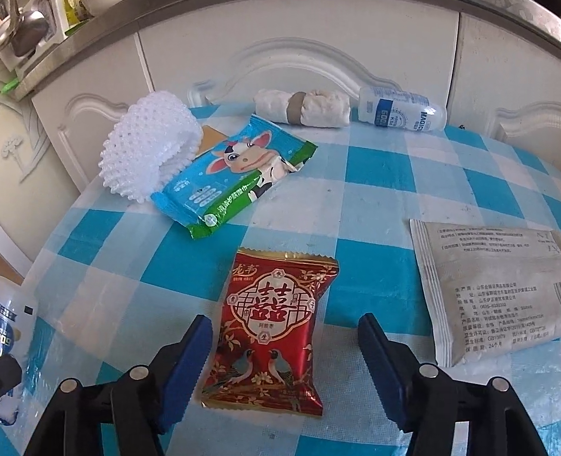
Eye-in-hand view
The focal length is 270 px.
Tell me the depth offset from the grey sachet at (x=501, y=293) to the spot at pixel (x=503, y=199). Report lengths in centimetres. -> Looks like 6.8cm.
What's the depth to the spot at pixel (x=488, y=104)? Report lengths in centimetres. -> Roughly 23.0cm.
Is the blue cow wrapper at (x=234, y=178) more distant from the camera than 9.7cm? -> Yes.
